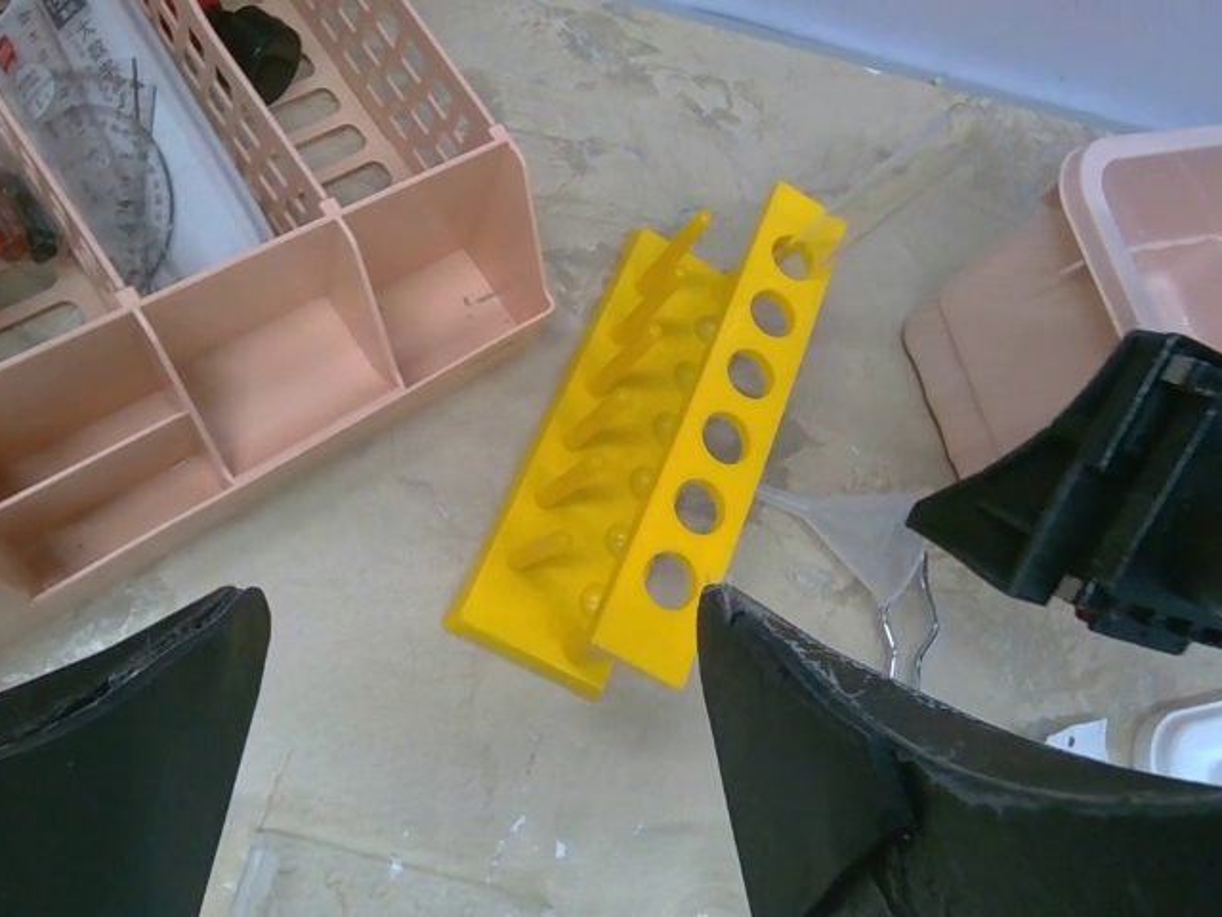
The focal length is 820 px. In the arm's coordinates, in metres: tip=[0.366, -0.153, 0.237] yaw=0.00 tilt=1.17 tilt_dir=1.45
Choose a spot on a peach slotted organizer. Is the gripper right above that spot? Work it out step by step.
Peach slotted organizer: pixel (73, 415)
Spot straight below the gripper: (359, 683)
Offset right in the picture ≈ -0.119 m
Offset up in the picture ≈ 0.097 m
Picture right, in the arm's axes = (cos(yaw), sin(yaw)) = (cos(0.00), sin(0.00)) = (1.000, 0.000)
Picture up, in the arm's axes = (-sin(yaw), cos(yaw)) = (0.000, 1.000)
Move = offset right × picture right + offset up × picture up = -0.119 × (1.000, 0.000) + 0.097 × (0.000, 1.000) = (-0.119, 0.097) m
Target = tip + move = (0.366, -0.153) + (-0.119, 0.097) = (0.247, -0.056) m
Length of the move = √((-0.119)² + 0.097²) = 0.154 m
Lined up (within 0.02 m)? 0.154 ≥ 0.02, so no
